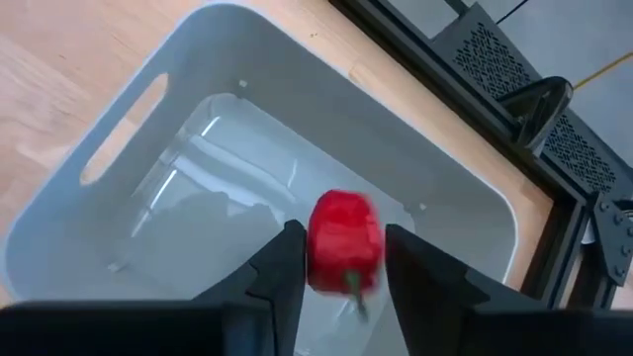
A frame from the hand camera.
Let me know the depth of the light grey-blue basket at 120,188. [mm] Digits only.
163
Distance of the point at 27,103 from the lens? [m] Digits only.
0.178
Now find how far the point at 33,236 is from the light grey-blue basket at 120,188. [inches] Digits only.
2.2
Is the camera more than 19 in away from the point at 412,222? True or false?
False.
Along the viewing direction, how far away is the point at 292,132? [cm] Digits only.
22.3
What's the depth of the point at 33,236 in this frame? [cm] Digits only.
11.0
